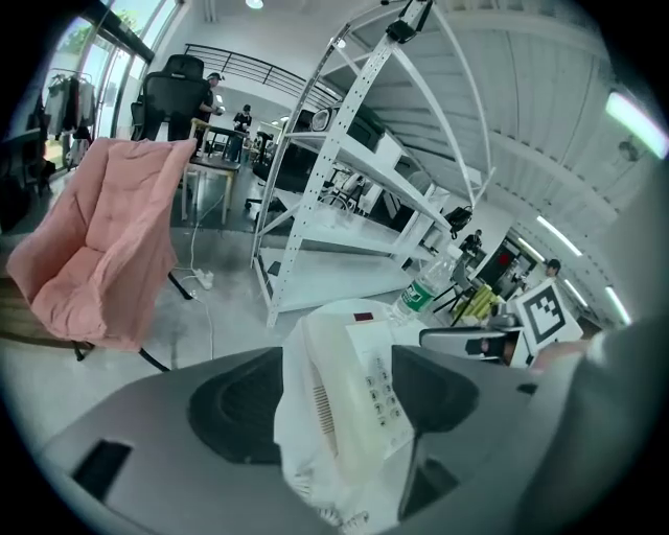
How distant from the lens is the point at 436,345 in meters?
0.20

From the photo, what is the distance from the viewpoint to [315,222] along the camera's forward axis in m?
0.70

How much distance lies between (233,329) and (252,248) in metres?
0.66

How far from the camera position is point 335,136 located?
0.42 meters

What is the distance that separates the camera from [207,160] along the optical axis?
80.8cm

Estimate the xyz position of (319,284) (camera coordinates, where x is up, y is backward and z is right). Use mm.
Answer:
(-133, -1148, -119)

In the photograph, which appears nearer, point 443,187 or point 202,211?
point 202,211

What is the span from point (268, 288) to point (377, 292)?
38.31 inches

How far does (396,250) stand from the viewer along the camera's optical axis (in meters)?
1.18

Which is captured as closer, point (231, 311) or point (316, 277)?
point (231, 311)

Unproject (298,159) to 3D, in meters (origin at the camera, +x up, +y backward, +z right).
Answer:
(1.151, -1.464, -0.395)

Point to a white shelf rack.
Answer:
[345,198]

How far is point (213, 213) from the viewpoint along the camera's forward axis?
106.8cm

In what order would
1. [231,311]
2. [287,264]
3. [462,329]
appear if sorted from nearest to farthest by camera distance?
[462,329], [287,264], [231,311]

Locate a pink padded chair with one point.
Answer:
(106, 241)

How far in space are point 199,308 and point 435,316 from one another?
2374mm

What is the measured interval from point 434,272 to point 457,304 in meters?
2.45

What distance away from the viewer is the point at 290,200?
878 millimetres

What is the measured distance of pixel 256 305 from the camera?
0.99 m
